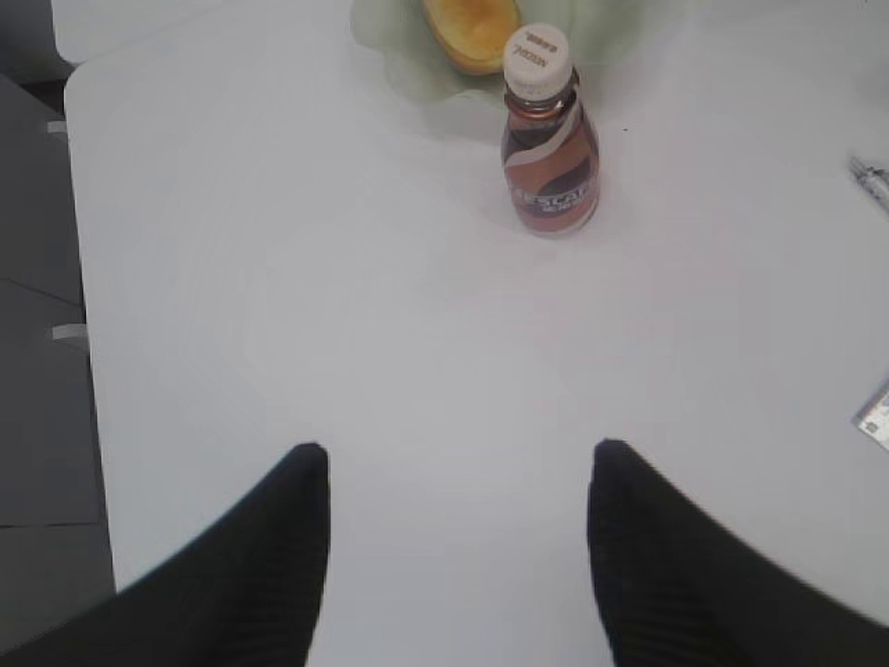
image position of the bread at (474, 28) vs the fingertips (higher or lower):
higher
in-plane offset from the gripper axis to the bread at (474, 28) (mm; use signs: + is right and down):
14, -84
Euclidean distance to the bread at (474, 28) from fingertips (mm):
399
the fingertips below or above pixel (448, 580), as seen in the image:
above
